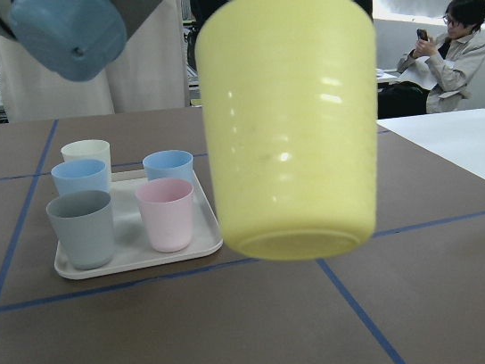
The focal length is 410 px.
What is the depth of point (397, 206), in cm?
67.8
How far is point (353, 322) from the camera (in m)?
0.448
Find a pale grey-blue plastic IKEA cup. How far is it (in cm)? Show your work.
Pixel: (81, 218)
Edges: (77, 192), (86, 268)
Size in pixels = sqrt((86 - 77)^2 + (268 - 192)^2) = 77 px
Actual size: about 9.9 cm
Distance = focal length * actual size / size in pixels = 410 * 9.9 / 77 = 52.7 cm
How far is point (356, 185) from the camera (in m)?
0.174
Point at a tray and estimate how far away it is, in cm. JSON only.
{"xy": [135, 253], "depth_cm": 56.0}
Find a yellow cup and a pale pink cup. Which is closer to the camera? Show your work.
Yellow cup: at (267, 55), depth: about 16.9 cm
Pale pink cup: at (156, 209), depth: about 51.9 cm
Depths: 16.9 < 51.9
Answer: yellow cup
